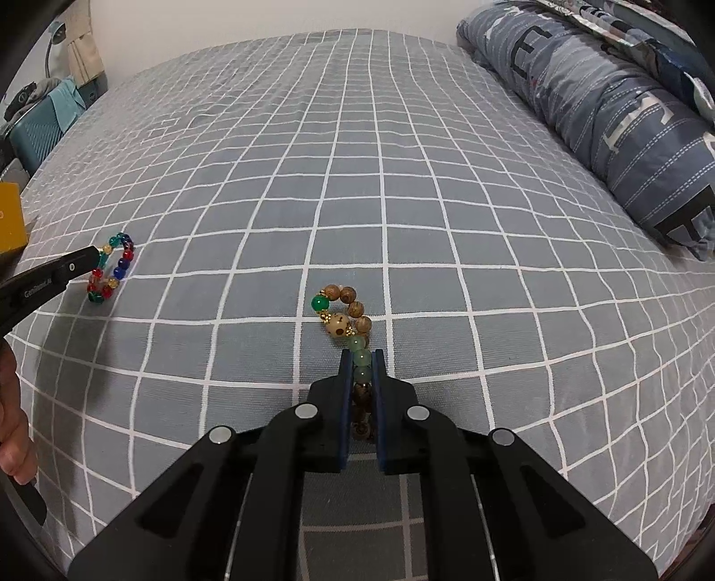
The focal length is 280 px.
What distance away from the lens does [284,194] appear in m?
0.213

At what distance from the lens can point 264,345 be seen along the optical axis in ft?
0.457

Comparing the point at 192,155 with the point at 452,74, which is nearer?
the point at 192,155

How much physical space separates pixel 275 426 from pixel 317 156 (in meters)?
0.260

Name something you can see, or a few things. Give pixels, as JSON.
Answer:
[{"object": "wooden-bead bracelet", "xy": [346, 320]}, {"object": "rolled blue duvet", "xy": [626, 111]}]

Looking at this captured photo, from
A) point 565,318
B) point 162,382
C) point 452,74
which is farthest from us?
point 452,74

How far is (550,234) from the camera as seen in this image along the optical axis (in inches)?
8.19

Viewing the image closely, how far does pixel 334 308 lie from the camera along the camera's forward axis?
14.6 cm

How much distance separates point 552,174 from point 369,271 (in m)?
0.316

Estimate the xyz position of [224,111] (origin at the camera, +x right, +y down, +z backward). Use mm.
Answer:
(-232, -295, -339)

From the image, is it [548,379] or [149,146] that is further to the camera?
[149,146]

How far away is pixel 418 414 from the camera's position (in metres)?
0.069

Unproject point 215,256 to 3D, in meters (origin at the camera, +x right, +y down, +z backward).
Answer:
(-0.104, -0.024, -0.171)

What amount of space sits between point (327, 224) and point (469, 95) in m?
0.500

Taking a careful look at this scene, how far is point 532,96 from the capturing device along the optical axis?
0.409 m

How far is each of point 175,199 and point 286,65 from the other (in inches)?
20.75

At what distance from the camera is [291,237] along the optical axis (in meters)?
0.185

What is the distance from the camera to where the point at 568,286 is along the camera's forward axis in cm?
17.4
